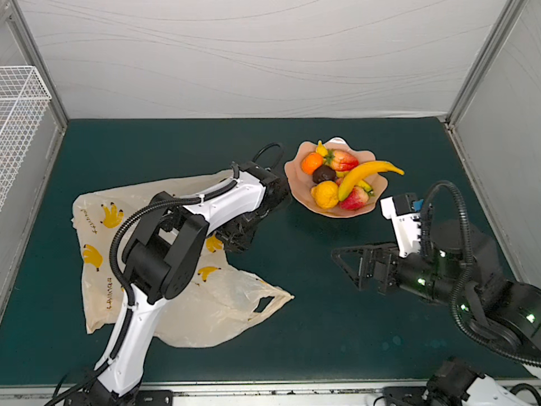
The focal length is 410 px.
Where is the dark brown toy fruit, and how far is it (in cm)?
(325, 173), 105.5 cm
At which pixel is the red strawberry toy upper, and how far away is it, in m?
(342, 160), 1.042 m
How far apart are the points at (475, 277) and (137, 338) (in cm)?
46.5
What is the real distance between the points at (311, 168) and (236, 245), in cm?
31.8
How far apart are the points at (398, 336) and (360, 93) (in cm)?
67.3
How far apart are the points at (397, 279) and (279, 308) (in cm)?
33.0
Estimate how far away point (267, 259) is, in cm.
93.1
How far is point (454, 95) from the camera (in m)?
1.233
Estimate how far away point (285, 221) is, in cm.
110.6
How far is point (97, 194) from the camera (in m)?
0.961
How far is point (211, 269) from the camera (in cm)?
88.5
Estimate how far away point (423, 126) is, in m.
1.263
